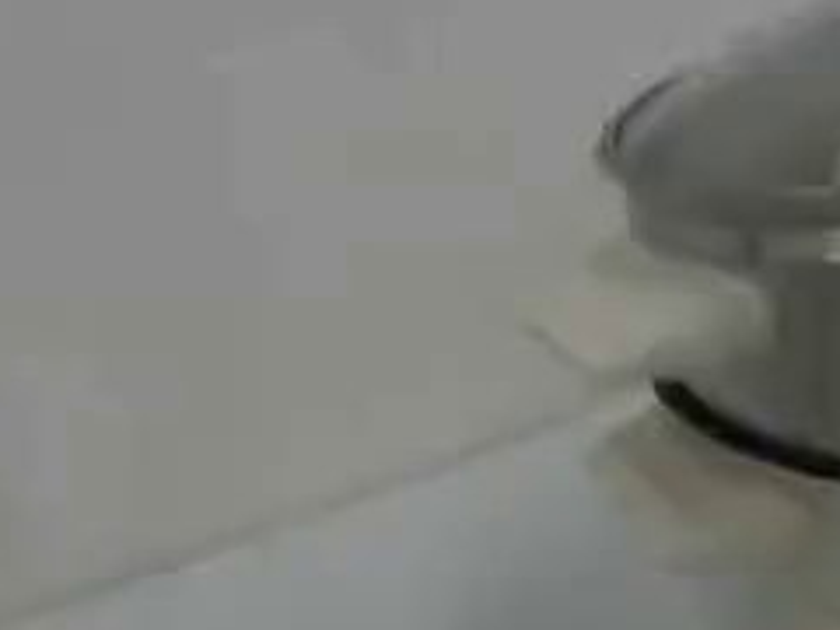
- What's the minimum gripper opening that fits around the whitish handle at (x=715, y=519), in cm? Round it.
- Close to 3 cm.
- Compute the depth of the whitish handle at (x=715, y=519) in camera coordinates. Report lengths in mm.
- 311 mm from the camera.
